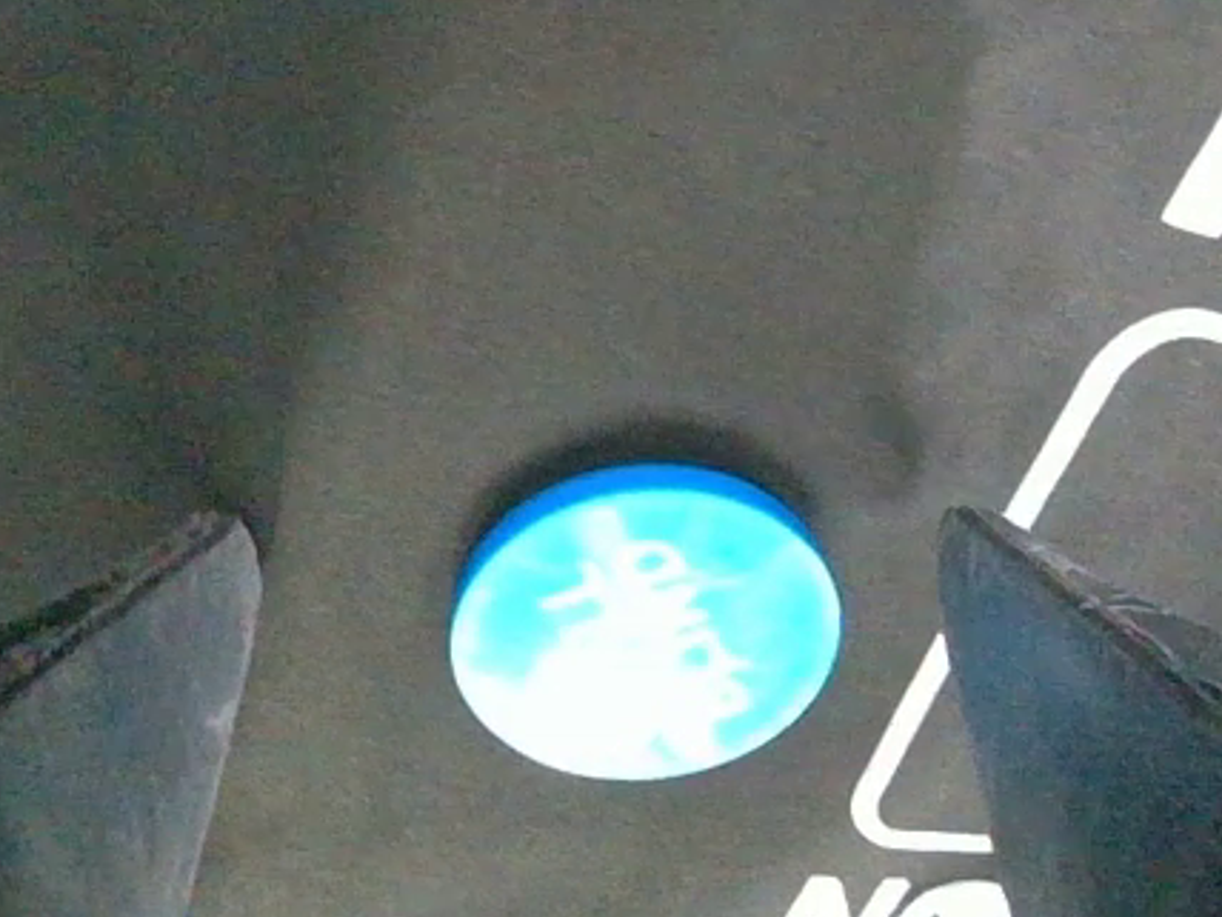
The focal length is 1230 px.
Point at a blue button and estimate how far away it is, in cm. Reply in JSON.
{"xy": [649, 621], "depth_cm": 15.5}
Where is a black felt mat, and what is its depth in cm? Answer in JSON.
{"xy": [244, 38], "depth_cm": 12.0}
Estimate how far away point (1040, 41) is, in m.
0.126
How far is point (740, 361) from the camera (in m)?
0.143
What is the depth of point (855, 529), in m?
0.158
